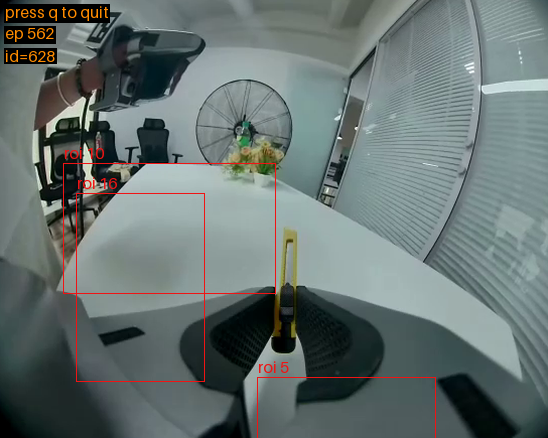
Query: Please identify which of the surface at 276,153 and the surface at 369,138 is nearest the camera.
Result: surface at 276,153
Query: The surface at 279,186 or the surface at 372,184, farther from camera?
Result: surface at 372,184
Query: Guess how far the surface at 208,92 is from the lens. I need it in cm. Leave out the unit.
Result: 189.9
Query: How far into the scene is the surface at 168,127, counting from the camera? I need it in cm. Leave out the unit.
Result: 219.2
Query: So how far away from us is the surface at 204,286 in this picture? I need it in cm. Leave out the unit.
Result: 15.8
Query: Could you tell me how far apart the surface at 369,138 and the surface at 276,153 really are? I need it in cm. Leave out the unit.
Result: 92.9
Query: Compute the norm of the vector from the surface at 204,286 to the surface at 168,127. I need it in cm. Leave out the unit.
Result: 322.1
